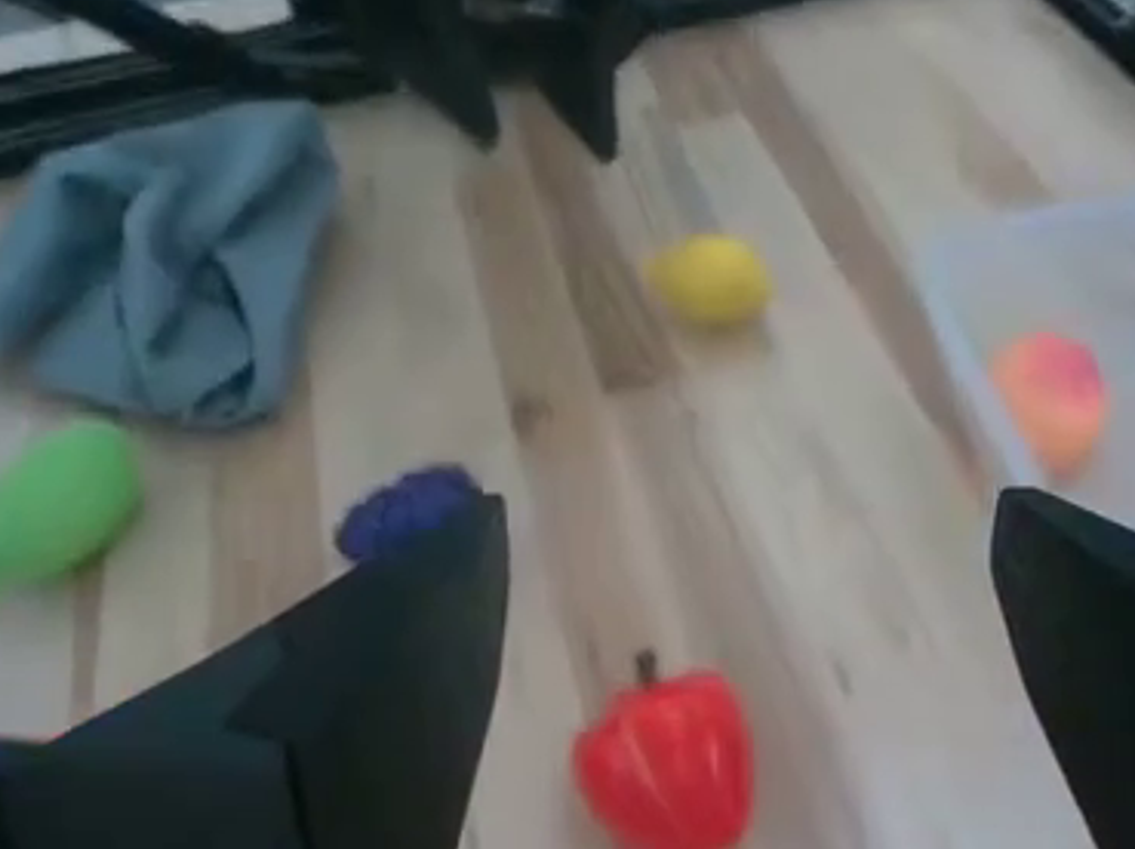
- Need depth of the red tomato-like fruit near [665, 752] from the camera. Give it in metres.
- approx. 0.301 metres
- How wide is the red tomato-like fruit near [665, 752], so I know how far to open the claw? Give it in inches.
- approx. 2.1 inches
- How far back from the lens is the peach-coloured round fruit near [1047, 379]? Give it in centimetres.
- approx. 39.8 centimetres
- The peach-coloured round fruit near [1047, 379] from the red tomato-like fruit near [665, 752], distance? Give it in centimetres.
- approx. 21.2 centimetres
